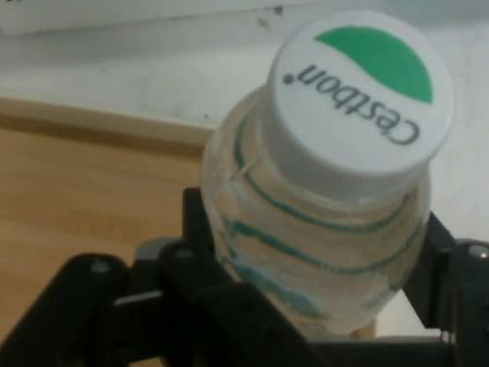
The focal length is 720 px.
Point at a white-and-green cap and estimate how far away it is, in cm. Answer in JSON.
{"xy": [357, 102], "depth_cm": 12.2}
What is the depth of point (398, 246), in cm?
14.7
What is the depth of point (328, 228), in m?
0.138
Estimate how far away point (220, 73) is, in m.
0.362
